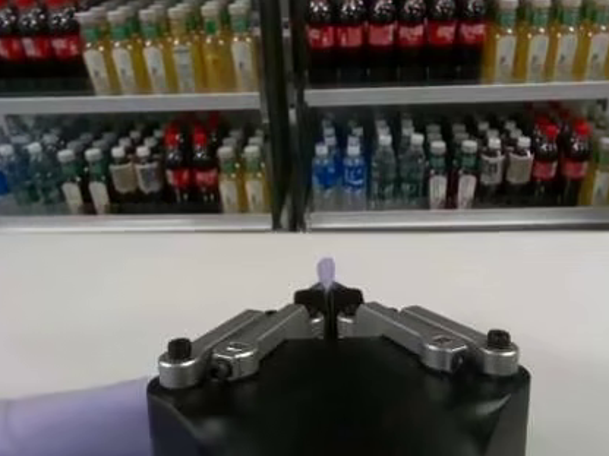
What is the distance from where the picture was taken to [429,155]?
123.4 cm

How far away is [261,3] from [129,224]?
2.146 ft

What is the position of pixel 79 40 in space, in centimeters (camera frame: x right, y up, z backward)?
(-53.7, 45.1, -118.6)

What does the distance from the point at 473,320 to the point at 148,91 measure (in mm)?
1107

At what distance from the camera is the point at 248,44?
114.5 cm

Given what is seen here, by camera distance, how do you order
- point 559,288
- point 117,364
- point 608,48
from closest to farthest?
point 117,364
point 559,288
point 608,48

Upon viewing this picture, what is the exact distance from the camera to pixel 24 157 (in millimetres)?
1334

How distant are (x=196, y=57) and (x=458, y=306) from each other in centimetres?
102.4

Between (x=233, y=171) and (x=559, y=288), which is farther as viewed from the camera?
(x=233, y=171)

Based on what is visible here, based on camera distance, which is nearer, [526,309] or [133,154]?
[526,309]

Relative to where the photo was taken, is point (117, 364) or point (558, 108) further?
point (558, 108)

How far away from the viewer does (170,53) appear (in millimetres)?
1174

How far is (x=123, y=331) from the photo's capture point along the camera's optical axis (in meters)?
0.35

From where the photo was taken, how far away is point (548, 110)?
1.31m

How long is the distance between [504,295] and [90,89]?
3.891ft

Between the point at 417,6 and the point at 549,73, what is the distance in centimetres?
36.0

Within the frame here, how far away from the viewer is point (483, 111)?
4.574 ft

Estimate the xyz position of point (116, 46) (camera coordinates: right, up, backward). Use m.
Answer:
(-0.445, 0.433, -1.172)

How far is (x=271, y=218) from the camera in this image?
1.29 metres

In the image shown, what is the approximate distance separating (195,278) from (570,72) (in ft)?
3.62

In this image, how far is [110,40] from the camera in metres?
1.18

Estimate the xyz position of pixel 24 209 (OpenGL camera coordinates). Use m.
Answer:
(-0.765, 0.050, -1.369)

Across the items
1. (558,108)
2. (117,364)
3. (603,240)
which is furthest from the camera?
(558,108)
